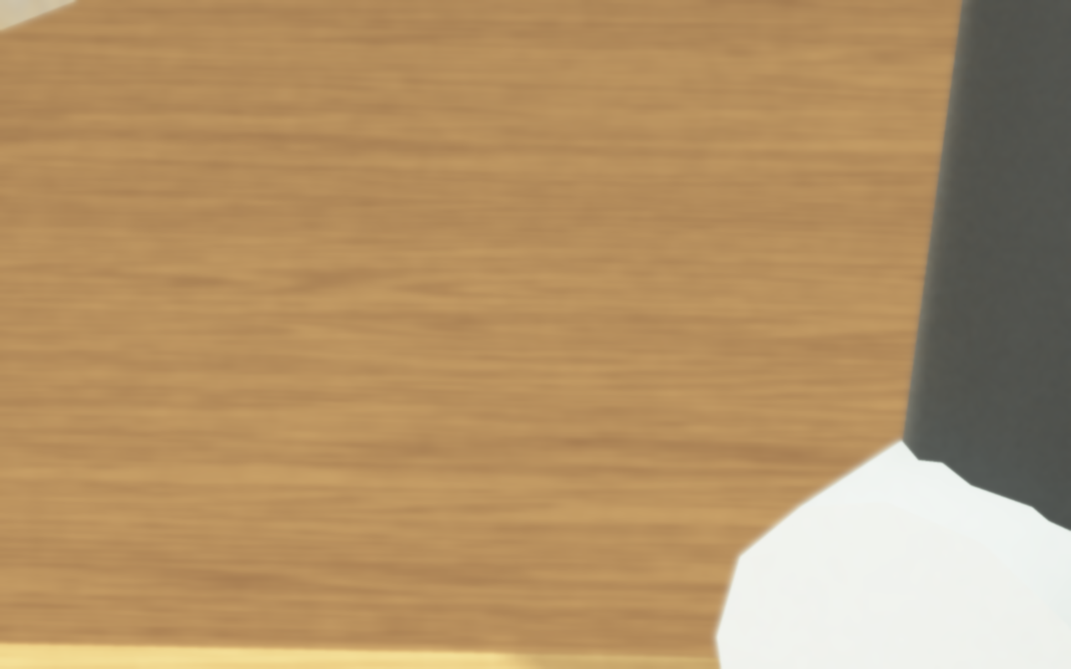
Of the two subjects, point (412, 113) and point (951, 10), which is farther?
point (951, 10)

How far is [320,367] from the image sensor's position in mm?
2290

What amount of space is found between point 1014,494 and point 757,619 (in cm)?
5.0

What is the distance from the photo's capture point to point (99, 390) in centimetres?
226.0

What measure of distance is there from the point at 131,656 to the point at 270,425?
1375mm

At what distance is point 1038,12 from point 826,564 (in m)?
0.10

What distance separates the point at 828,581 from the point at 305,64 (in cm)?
227.6

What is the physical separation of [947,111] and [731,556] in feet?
5.25

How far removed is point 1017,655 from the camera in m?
0.48

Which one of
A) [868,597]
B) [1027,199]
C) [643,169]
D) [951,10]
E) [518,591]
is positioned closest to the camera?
[1027,199]

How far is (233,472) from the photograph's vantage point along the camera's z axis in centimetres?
216.5

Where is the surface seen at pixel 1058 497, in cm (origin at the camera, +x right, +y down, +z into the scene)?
(7.7, 2.4, 48.3)

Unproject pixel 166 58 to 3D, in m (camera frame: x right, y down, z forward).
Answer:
(-0.310, -0.231, 2.759)

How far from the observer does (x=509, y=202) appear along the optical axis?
2.52m

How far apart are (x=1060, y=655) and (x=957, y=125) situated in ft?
0.26

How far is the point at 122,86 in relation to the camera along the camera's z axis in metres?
2.71

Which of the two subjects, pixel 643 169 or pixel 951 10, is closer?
pixel 643 169

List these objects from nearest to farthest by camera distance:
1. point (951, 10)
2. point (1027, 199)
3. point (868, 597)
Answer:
point (1027, 199)
point (868, 597)
point (951, 10)

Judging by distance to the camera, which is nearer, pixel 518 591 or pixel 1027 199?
pixel 1027 199

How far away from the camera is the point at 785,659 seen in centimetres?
51.3

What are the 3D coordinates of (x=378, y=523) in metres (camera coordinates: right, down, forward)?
(-0.101, 0.121, 2.108)

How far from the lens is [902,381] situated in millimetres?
2274

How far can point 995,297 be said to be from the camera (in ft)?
1.56
